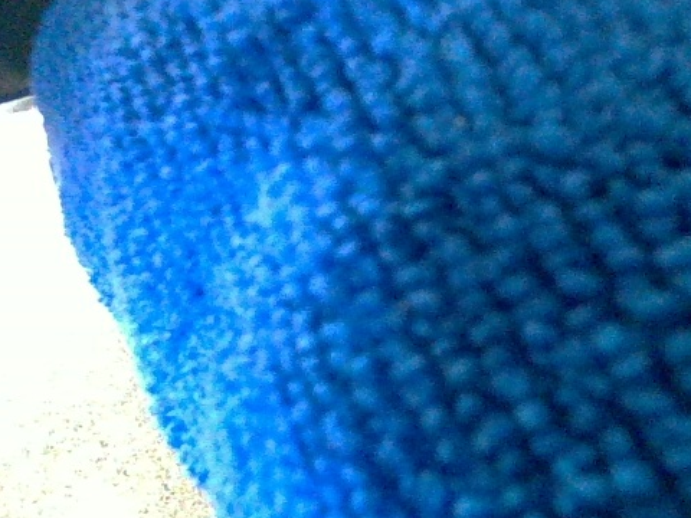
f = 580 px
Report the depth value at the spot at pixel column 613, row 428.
4.8 centimeters
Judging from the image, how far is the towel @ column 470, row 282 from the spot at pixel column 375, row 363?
1.2 centimeters
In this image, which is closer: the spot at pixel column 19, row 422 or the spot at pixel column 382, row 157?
the spot at pixel column 382, row 157
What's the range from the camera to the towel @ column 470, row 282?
5.6 centimeters
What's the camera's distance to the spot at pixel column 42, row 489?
44.1 centimeters
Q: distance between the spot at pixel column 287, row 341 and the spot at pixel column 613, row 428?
3.3 centimeters
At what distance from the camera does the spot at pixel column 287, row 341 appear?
6.2 centimeters
